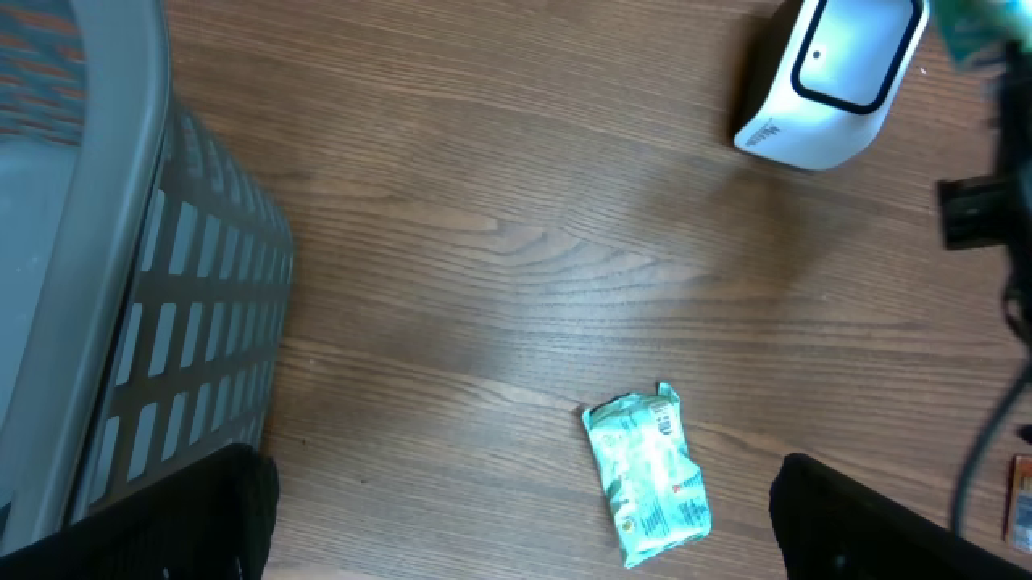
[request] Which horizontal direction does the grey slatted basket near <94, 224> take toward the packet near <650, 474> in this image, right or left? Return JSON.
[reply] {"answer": "right"}
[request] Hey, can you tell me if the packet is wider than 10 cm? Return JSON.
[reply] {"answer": false}
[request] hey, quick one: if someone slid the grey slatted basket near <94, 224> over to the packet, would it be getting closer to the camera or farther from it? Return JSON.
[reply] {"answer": "farther"}
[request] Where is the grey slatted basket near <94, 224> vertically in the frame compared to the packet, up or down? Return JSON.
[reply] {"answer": "up"}
